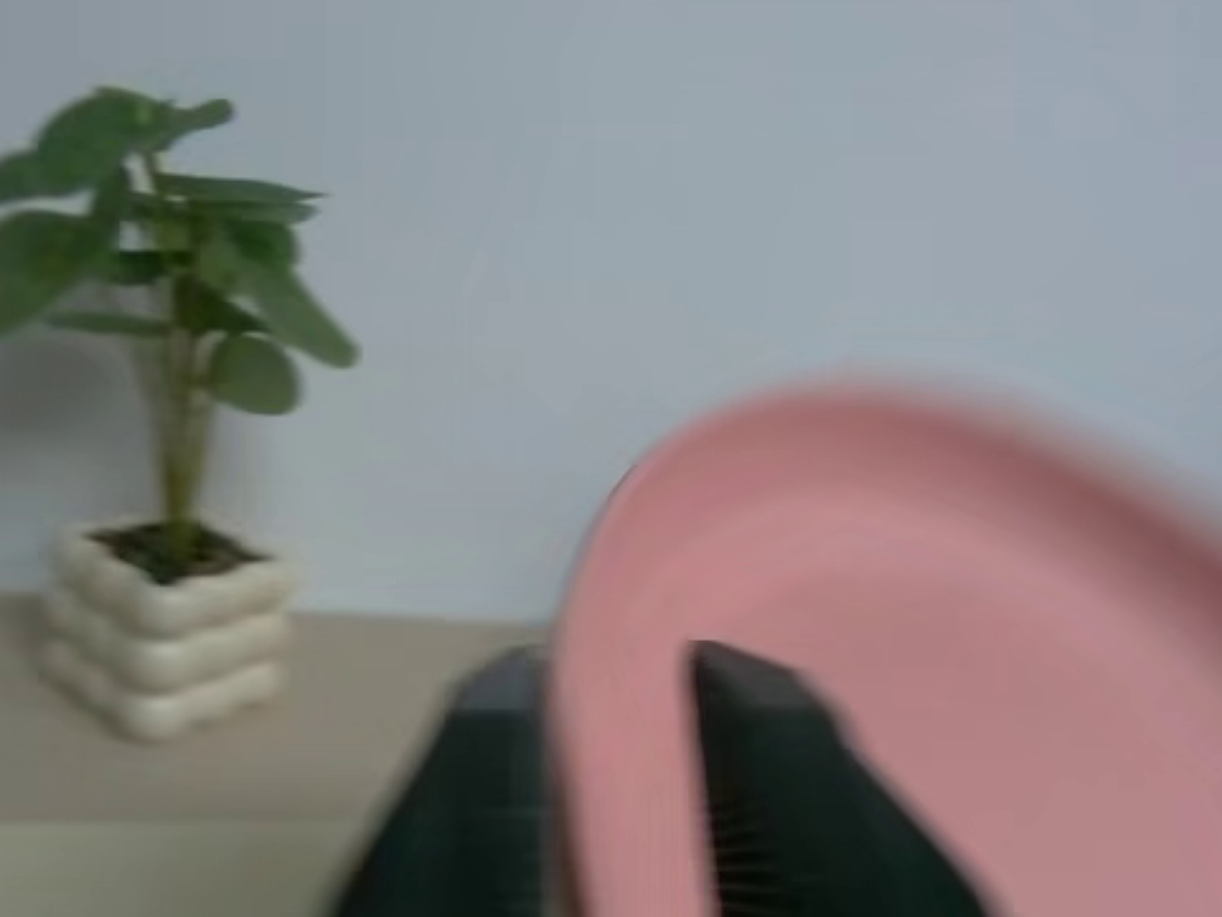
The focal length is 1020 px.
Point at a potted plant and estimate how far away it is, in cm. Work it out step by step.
Location: (166, 638)
Edges: (95, 92), (253, 702)
Apparent size = √((253 − 95)² + (702 − 92)²) = 630 px
Physical size ≈ 28.2 cm
Depth = focal length × physical size / apparent size = 1020 × 28.2 / 630 = 45.7 cm
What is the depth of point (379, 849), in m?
0.071
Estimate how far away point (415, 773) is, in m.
0.077
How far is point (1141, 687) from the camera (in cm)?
19.9
